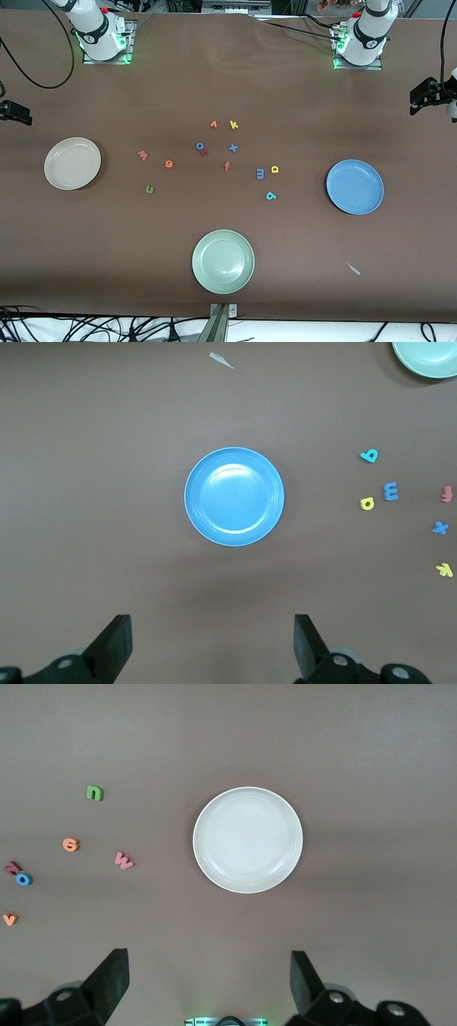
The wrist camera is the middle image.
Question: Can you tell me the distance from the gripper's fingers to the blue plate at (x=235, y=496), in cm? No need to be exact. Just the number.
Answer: 41

